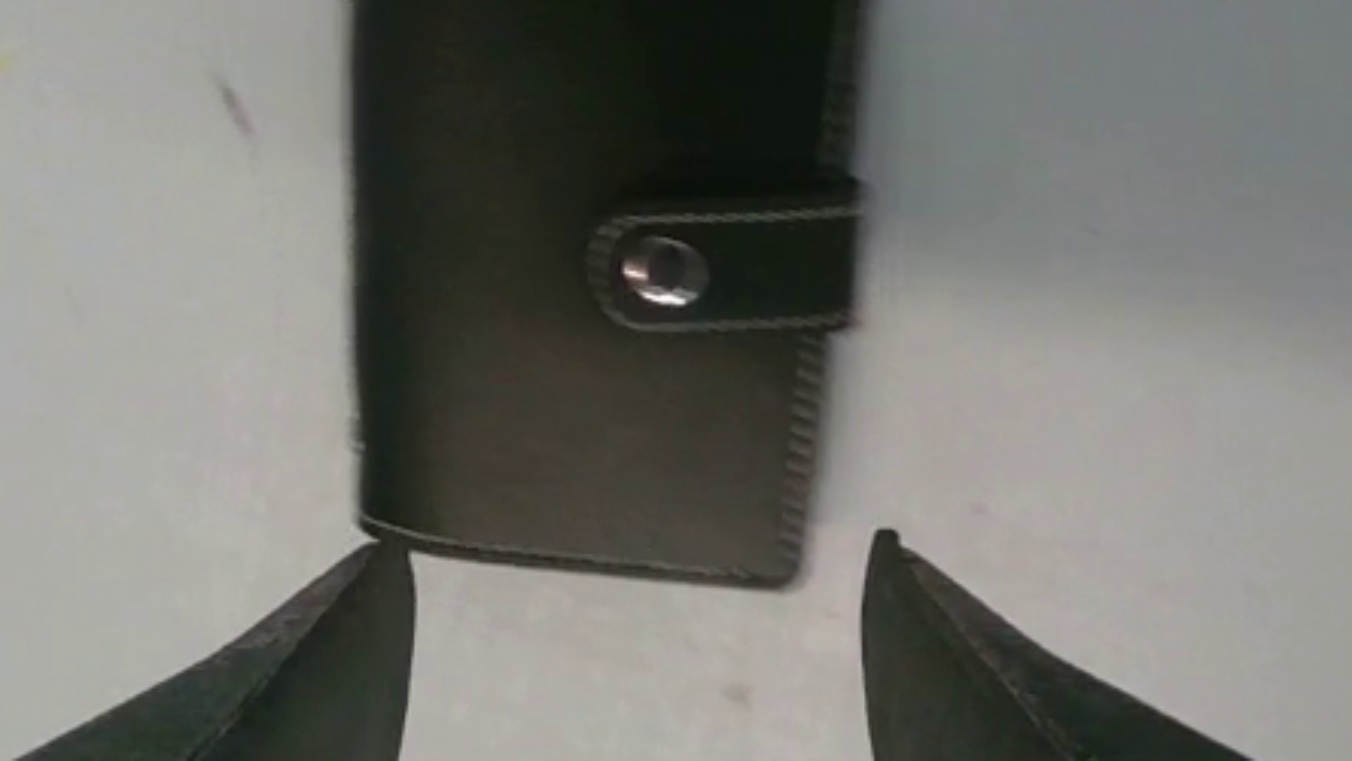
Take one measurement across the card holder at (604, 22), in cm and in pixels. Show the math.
Physical size ~ 7.7 cm
Edge pixels: (355, 224), (858, 236)
Size in pixels = sqrt((858 - 355)**2 + (236 - 224)**2) = 503 px
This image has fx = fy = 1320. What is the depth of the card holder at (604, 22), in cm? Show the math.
Depth = focal length * physical size / size in pixels = 1320 * 7.7 / 503 = 20.2 cm
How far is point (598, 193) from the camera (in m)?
0.20
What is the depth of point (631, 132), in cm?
19.2
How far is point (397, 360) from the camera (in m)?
0.21
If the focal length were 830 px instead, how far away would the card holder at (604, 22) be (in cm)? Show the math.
Depth = focal length * physical size / size in pixels = 830 * 7.7 / 503 = 12.7 cm
